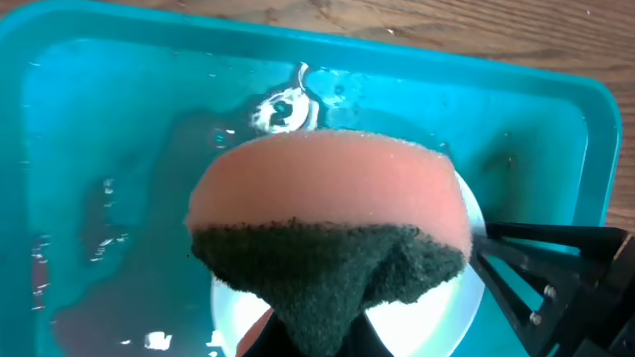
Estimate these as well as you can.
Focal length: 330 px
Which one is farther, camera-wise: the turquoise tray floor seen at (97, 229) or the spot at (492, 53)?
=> The spot at (492, 53)
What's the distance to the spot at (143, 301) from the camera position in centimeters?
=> Approximately 20 centimeters
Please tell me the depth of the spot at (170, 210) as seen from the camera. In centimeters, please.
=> Approximately 19 centimeters
